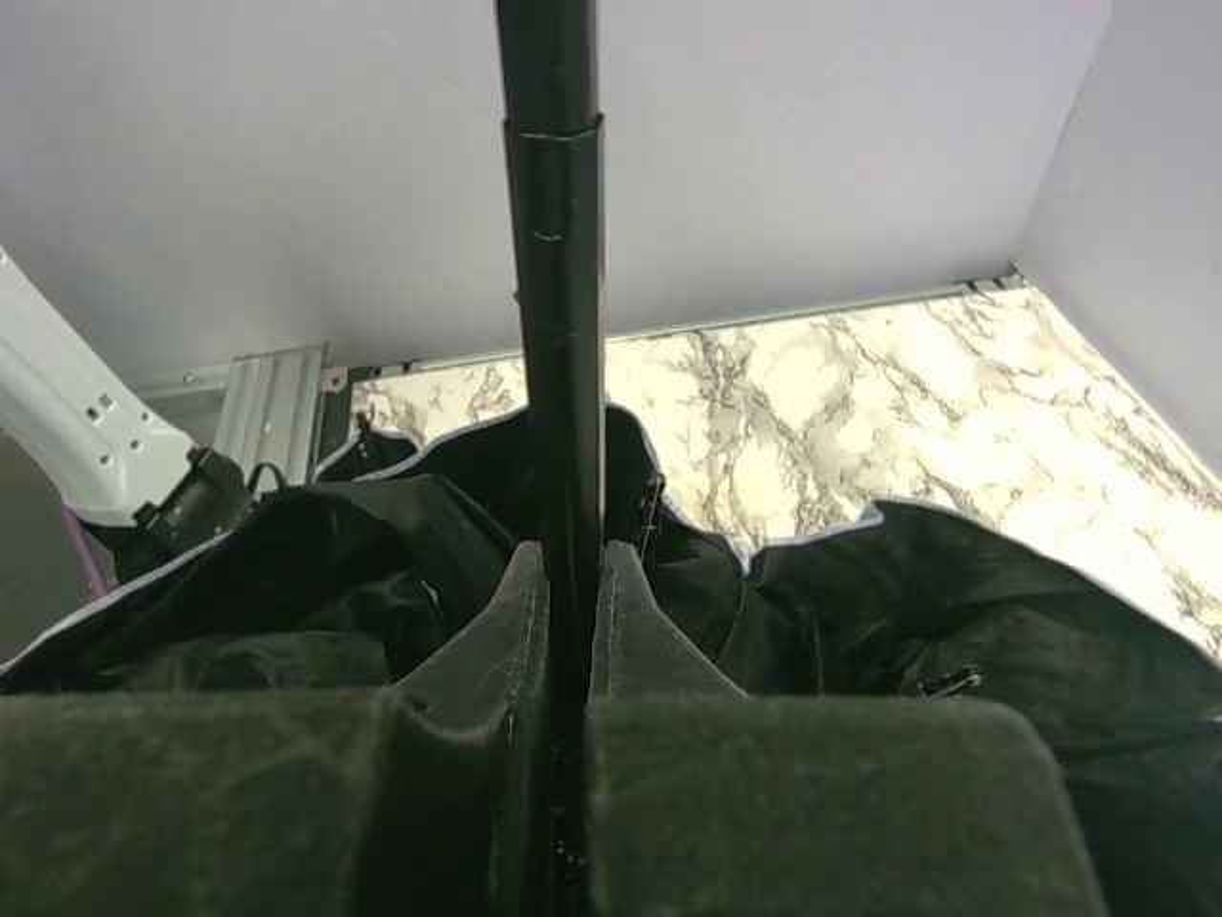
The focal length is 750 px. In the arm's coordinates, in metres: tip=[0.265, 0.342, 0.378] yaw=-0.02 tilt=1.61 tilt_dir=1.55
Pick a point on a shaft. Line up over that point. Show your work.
Shaft: pixel (554, 287)
Spot straight below the gripper: below the picture
Offset right in the picture ≈ 0.002 m
Offset up in the picture ≈ -0.023 m (measured parallel to the ground, though from here the point appears above the landing spot)
Picture right, in the arm's axes = (cos(yaw), sin(yaw)) = (cos(-0.02), sin(-0.02)) = (1.000, -0.020)
Picture up, in the arm's axes = (-sin(yaw), cos(yaw)) = (0.020, 1.000)
Move = offset right * picture right + offset up * picture up = 0.002 * (1.000, -0.020) + (-0.023) * (0.020, 1.000) = (0.002, -0.023) m
New position = tip + move = (0.265, 0.342) + (0.002, -0.023) = (0.267, 0.319) m
Length of the move = sqrt(0.002^2 + (-0.023)^2) = 0.023 m
Lined up before moving (within 0.02 m)? 0.023 >= 0.02, so no
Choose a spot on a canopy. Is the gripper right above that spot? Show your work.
Canopy: pixel (287, 554)
Spot straight below the gripper: below the picture
Offset right in the picture ≈ -0.085 m
Offset up in the picture ≈ 0.032 m
Picture right, in the arm's axes = (cos(yaw), sin(yaw)) = (cos(-0.02), sin(-0.02)) = (1.000, -0.020)
Picture up, in the arm's axes = (-sin(yaw), cos(yaw)) = (0.020, 1.000)
Move = offset right * picture right + offset up * picture up = -0.085 * (1.000, -0.020) + 0.032 * (0.020, 1.000) = (-0.084, 0.034) m
New position = tip + move = (0.265, 0.342) + (-0.084, 0.034) = (0.181, 0.376) m
Length of the move = sqrt((-0.084)^2 + 0.034^2) = 0.091 m
Lined up (within 0.02 m)? 0.091 >= 0.02, so no
